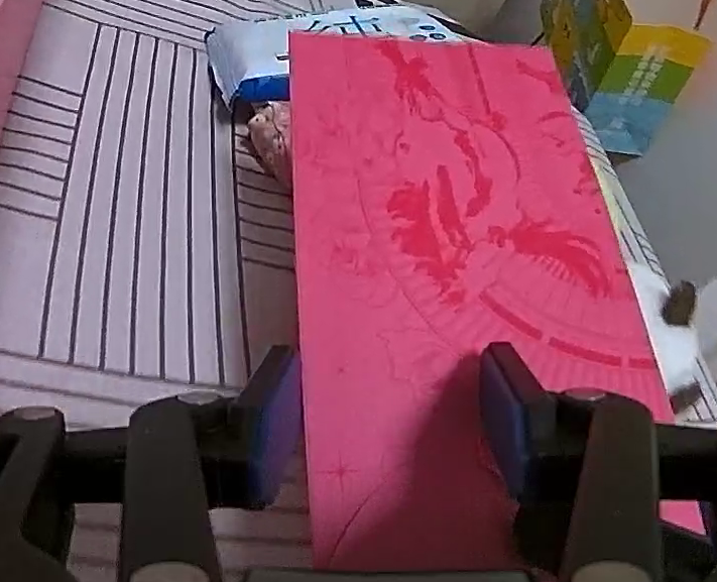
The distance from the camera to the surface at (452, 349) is 17.1 cm.
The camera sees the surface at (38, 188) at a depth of 26.3 cm.
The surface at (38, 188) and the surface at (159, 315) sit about 6.9 cm from each other.
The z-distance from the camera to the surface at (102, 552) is 18.9 cm.
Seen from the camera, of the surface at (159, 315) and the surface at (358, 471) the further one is the surface at (159, 315).
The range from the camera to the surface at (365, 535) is 14.4 cm.
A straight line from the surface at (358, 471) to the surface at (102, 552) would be 8.6 cm long.
